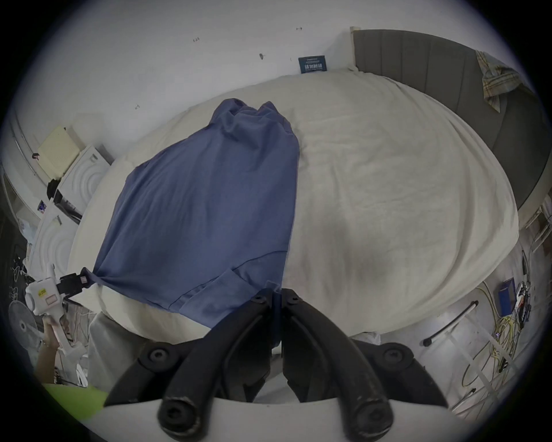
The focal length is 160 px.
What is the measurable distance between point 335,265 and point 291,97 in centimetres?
55.0

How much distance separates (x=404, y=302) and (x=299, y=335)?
6.32 inches

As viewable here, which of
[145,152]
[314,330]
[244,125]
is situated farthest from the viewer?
[145,152]

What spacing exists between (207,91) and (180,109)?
25.0cm

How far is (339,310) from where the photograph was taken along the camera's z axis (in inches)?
6.20

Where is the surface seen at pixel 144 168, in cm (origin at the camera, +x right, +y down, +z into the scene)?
(-45.7, -18.3, 42.8)

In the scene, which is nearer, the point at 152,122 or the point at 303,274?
the point at 303,274

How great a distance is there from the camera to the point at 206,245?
0.238 metres

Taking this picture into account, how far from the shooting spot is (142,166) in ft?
1.433

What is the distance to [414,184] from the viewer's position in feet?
0.650

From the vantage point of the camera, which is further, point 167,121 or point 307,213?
point 167,121

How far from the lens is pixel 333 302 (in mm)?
164

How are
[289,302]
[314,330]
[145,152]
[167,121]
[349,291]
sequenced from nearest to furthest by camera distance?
1. [314,330]
2. [289,302]
3. [349,291]
4. [145,152]
5. [167,121]

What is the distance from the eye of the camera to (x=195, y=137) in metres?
0.435

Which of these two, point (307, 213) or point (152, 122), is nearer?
point (307, 213)

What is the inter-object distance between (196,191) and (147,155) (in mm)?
506

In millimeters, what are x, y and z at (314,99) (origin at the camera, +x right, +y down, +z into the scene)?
(118, -379, 407)

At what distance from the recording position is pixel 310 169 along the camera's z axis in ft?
0.861

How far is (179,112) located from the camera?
88.5 cm

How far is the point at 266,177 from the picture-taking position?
26.0cm

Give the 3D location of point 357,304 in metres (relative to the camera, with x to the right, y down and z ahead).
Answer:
(0.092, 0.093, 0.154)

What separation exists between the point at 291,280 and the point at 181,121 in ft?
3.069

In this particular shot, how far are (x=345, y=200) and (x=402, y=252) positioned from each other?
0.351 feet
